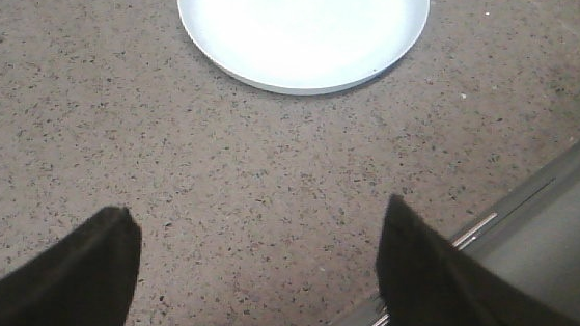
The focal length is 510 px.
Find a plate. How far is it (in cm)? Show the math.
Pixel: (303, 1)
Opposite edges: (177, 2), (429, 2)
Size in pixels = 429 - 177 = 252 px
Actual size: about 18.2 cm
Depth = focal length * actual size / size in pixels = 510 * 18.2 / 252 = 36.8 cm
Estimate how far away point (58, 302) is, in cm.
8.2
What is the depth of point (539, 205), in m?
0.298
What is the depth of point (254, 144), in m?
0.324
